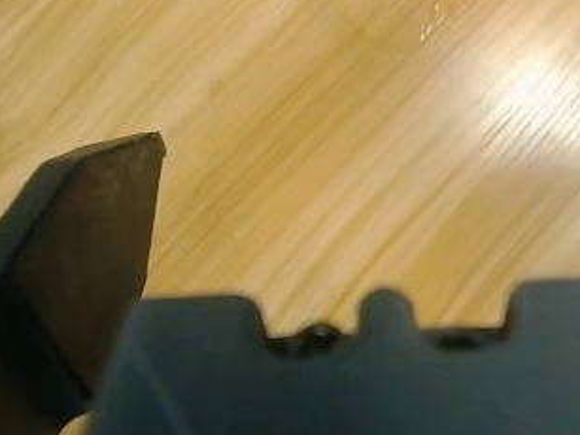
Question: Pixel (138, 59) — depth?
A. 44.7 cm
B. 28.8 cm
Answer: B

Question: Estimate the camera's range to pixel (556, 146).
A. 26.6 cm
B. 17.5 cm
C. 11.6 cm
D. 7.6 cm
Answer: A

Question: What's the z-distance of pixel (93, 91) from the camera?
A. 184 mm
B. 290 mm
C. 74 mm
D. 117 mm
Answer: B

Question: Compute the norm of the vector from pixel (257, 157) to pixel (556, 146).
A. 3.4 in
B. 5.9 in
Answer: B

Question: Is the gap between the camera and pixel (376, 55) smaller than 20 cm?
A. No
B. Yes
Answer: A

